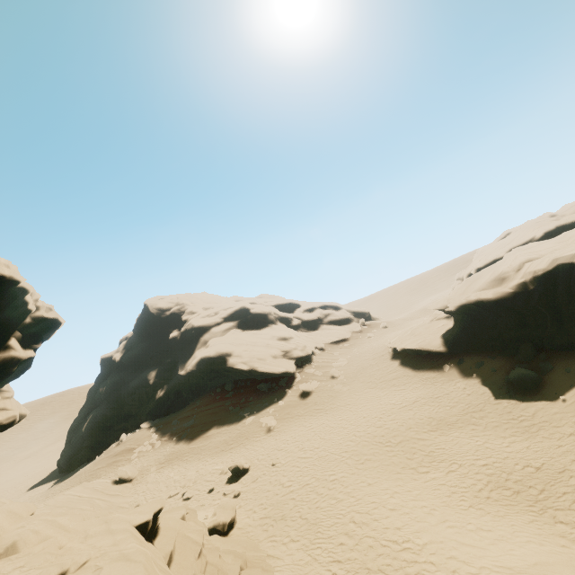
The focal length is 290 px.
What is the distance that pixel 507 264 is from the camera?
22781 mm

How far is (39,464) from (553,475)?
8381 centimetres

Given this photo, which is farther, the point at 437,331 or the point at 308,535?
the point at 437,331

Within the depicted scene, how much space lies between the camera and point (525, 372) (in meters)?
18.3

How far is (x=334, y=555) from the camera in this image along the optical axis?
11141 mm

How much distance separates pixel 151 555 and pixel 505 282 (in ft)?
84.1

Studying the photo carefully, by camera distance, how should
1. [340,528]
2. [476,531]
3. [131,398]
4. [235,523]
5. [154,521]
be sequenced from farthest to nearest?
1. [131,398]
2. [235,523]
3. [340,528]
4. [476,531]
5. [154,521]

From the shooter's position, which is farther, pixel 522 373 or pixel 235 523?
pixel 522 373

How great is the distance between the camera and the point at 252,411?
98.1 feet

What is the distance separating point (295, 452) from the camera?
20375 mm

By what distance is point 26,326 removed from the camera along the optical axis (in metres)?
12.2

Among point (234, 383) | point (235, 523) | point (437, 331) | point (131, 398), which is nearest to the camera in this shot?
point (235, 523)

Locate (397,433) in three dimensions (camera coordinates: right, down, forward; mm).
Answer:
(7124, 9450, 18609)

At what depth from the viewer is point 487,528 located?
1084 cm

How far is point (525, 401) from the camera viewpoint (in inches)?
679

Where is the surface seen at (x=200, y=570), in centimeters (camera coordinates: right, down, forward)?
(-263, 858, 873)

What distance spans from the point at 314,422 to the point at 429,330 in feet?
49.7

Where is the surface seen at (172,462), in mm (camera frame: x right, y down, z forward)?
(-10702, 16325, 26859)

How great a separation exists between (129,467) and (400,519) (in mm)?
25589

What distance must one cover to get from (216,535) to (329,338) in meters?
32.6

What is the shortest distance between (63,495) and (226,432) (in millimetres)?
13344

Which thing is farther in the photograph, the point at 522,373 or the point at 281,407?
the point at 281,407

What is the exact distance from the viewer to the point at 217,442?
87.9 ft
